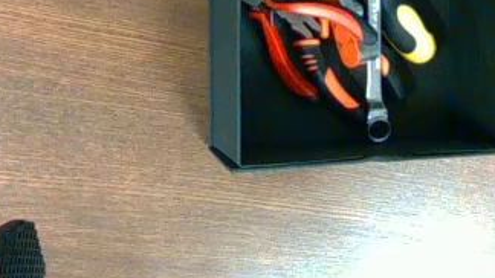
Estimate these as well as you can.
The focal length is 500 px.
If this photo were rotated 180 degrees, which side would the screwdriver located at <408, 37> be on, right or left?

left

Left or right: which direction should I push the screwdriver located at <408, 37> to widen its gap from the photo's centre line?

right

